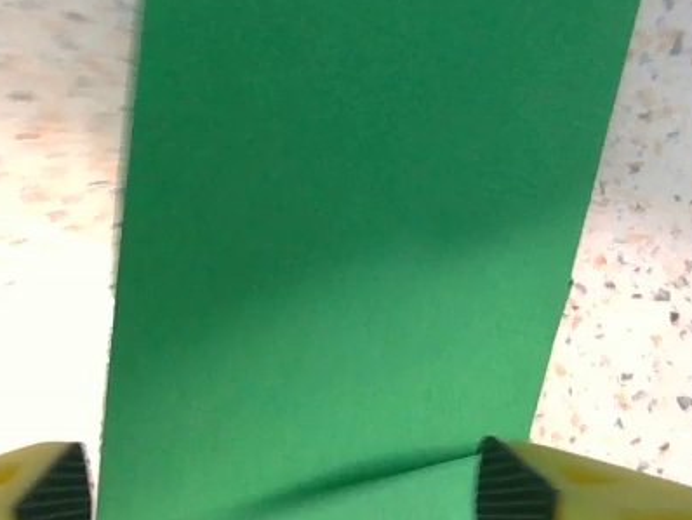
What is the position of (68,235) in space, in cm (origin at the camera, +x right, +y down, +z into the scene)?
(-6.2, -0.5, 14.6)

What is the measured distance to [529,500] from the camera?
81 millimetres

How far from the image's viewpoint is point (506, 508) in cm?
8.7

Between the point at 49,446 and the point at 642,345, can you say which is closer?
the point at 49,446

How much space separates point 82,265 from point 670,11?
0.13 m

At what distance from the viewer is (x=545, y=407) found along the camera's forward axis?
0.16 m

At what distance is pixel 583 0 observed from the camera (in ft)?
0.41

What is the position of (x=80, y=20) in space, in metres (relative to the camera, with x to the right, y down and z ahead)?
(-0.054, -0.049, 0.132)

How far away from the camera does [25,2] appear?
0.13 m

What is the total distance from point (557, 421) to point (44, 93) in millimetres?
135

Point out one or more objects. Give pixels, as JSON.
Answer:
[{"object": "paper plane", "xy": [360, 233]}]

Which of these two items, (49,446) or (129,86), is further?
(129,86)

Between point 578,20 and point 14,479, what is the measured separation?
4.66 inches

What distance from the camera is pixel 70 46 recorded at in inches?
5.27

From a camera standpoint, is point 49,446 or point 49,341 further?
point 49,341

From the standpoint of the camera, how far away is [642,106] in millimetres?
140

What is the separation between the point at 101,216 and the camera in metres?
0.14

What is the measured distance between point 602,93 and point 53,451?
11.5 centimetres
